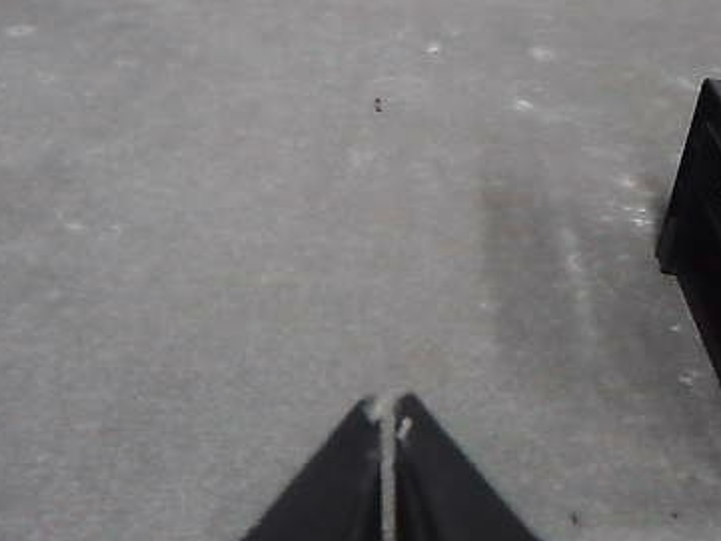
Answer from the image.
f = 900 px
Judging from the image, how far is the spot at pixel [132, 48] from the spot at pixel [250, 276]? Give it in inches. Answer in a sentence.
They're about 8.9 inches apart.
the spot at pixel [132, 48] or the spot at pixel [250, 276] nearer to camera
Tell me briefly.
The spot at pixel [250, 276], it seems.
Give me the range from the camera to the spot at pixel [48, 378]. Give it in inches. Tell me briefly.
11.7 inches from the camera.
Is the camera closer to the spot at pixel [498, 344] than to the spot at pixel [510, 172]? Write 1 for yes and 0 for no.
1
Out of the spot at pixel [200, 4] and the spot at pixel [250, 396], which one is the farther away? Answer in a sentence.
The spot at pixel [200, 4] is deeper.
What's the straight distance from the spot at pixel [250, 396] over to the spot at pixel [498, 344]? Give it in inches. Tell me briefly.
Close to 3.4 inches.
